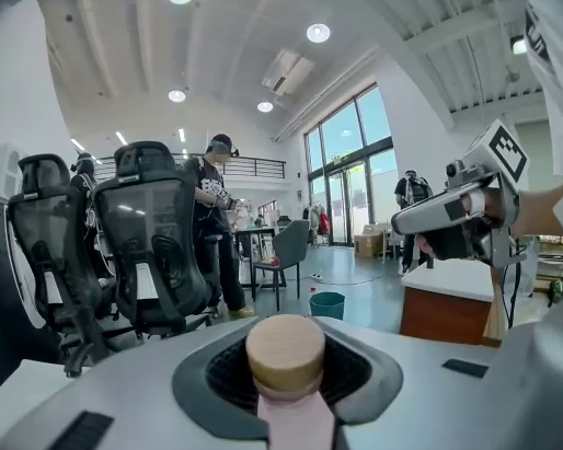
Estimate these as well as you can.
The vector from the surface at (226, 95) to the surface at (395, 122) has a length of 17 feet.
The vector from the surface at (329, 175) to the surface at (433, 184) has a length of 10 feet.
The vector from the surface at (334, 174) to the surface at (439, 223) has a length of 17 feet.
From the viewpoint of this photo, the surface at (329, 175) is 16 feet away.
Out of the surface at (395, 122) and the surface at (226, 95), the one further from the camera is the surface at (226, 95).
